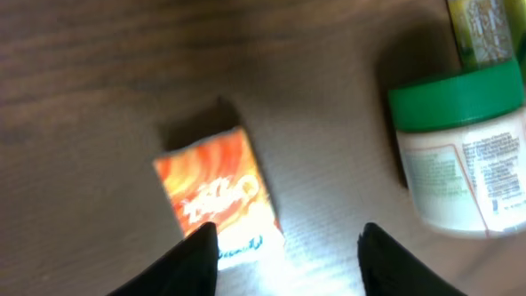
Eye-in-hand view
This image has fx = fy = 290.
### Wiping the photo from its right edge toward its left edge, which gets reached sooner, the green lid @ 459,100 or the small orange-and-red printed packet @ 218,197?
A. the green lid
B. the small orange-and-red printed packet
A. the green lid

### For a person standing opposite the camera and facing it, which side of the small orange-and-red printed packet @ 218,197 is the green lid @ 459,100 on from their point of view, left or right?
A. left
B. right
A. left

